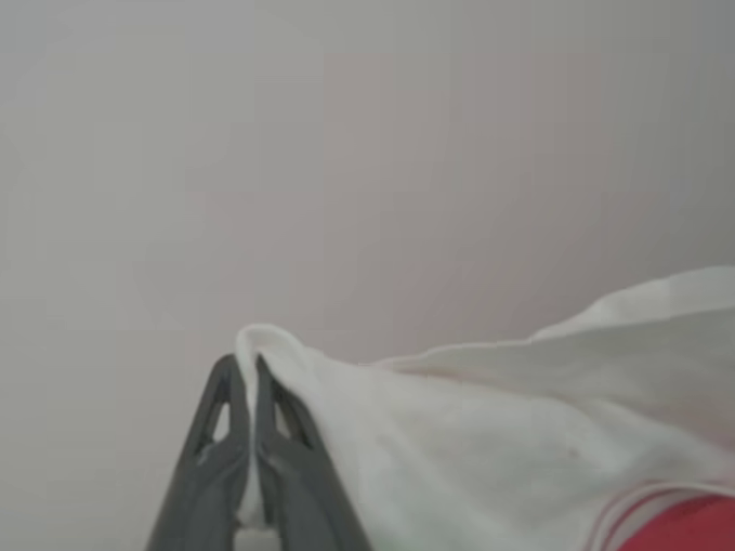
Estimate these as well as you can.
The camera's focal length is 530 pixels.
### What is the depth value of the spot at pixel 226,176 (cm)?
28.3 cm

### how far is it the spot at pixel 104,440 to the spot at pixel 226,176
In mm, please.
194 mm

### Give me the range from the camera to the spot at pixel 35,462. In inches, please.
12.2 in

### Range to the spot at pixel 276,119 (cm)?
28.1 cm

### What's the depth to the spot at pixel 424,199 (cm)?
33.3 cm

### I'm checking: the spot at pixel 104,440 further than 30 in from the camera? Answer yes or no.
no

